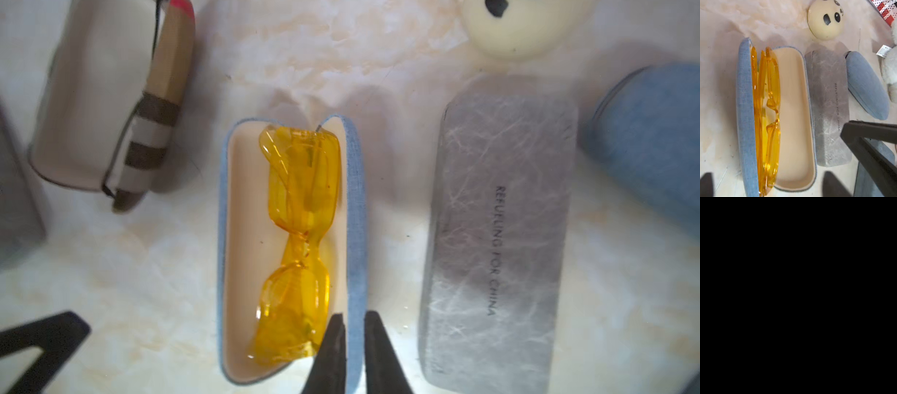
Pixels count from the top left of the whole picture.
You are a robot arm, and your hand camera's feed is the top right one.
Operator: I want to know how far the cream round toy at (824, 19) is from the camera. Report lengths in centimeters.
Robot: 28 cm
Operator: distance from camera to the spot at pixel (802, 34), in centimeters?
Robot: 29 cm
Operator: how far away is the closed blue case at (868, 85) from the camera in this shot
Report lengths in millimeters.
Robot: 349 mm
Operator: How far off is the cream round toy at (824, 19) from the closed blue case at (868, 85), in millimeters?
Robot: 144 mm
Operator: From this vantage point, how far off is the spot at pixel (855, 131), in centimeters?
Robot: 18 cm
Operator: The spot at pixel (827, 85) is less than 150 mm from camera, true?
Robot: no
